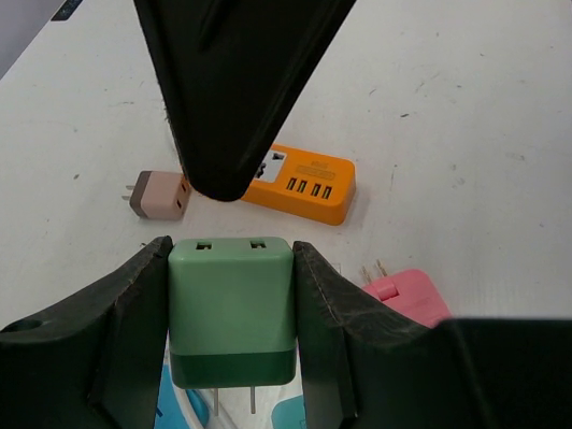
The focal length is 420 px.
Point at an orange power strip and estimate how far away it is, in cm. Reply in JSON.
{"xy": [299, 183], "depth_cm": 35.7}
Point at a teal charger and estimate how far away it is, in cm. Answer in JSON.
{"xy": [232, 328], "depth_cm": 13.0}
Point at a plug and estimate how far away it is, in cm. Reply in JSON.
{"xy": [161, 194], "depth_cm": 38.8}
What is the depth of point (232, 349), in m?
0.131
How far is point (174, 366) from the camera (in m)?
0.132
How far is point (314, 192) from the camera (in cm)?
35.2
